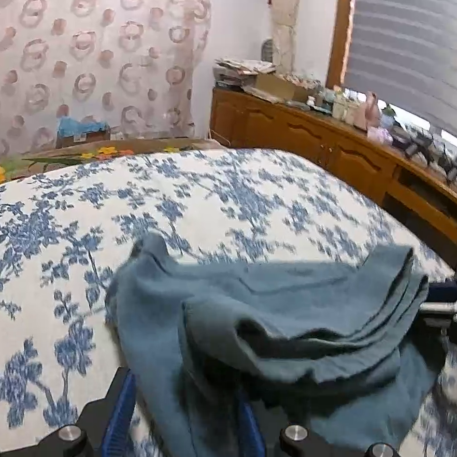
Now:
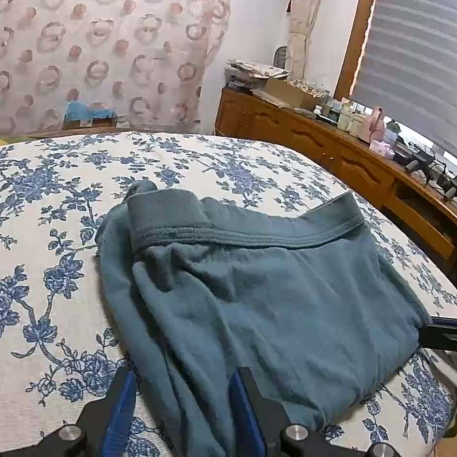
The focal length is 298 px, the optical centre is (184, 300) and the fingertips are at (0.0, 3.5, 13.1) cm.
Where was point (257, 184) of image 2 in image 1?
[263, 204]
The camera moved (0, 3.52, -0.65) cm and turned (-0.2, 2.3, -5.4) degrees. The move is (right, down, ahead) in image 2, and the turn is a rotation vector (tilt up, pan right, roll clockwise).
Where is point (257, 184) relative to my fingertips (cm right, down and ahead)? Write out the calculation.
In image 1: (263, 204)
Lens distortion: too large to triangulate
Estimated depth: about 31.1 cm
Right of the camera: about 8.2 cm
Down from the camera: about -13.1 cm
Offset = (right, down, depth) - fingertips = (8.2, -13.1, 31.1) - (0.0, 3.5, 13.1) = (8.2, -16.6, 18.0) cm
Would closing now pinch that exact spot? no
